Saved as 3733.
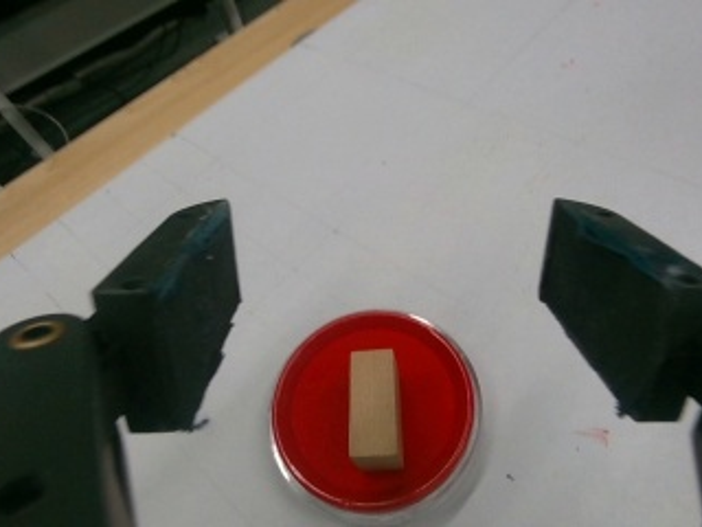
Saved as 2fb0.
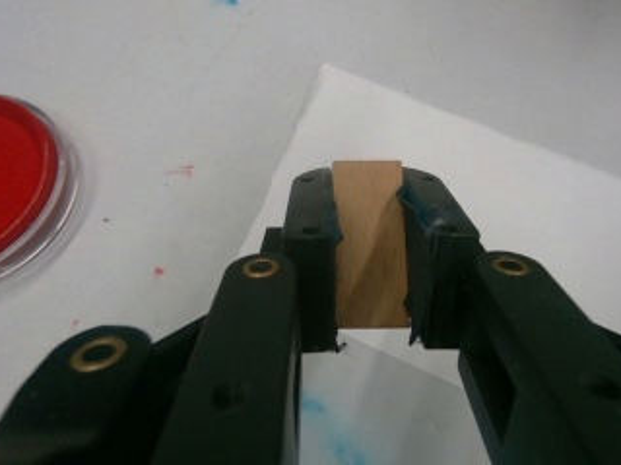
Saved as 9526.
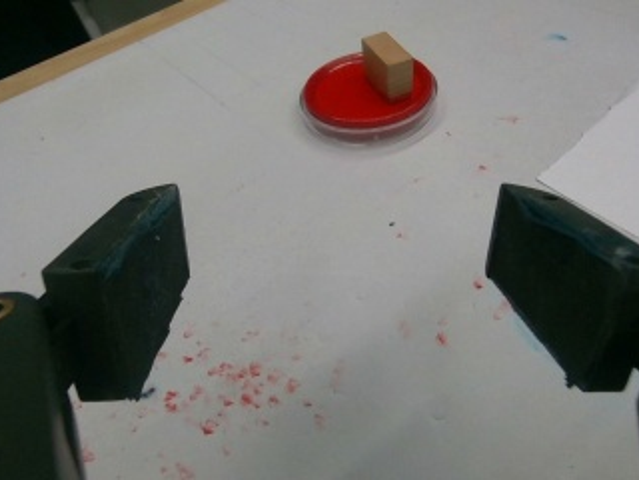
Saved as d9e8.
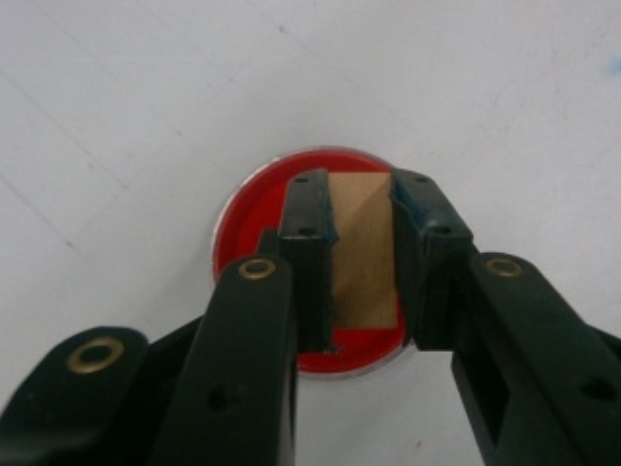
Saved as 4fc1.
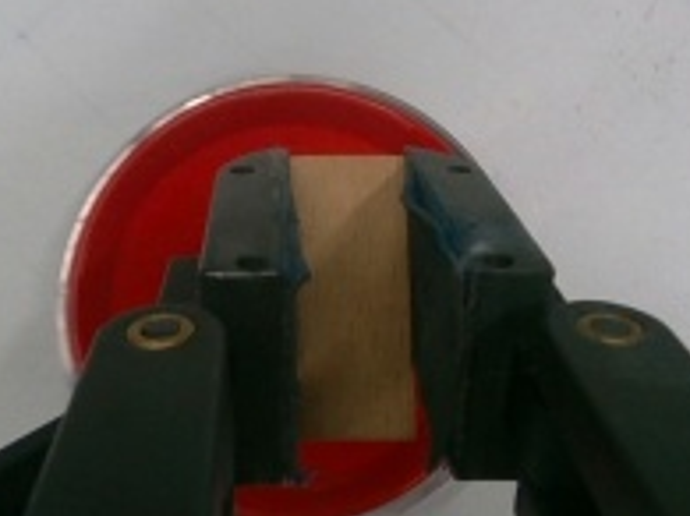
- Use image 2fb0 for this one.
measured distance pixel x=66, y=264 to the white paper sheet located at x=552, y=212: 7.6 inches
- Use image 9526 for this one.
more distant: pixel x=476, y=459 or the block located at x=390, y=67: the block located at x=390, y=67
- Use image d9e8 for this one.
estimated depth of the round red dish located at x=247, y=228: 5.8 inches
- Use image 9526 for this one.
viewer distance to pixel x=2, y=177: 10.9 inches
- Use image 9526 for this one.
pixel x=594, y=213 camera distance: 7.6 inches
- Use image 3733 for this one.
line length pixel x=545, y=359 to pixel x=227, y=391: 5.3 inches
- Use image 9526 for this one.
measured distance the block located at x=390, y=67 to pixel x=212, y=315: 6.0 inches
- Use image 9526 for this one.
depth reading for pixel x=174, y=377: 6.8 inches
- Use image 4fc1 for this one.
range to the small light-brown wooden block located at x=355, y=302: 3.9 inches
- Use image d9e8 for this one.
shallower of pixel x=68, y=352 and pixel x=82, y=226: pixel x=68, y=352
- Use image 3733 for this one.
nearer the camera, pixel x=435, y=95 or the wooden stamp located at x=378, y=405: the wooden stamp located at x=378, y=405
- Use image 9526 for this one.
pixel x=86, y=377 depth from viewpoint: 3.0 inches
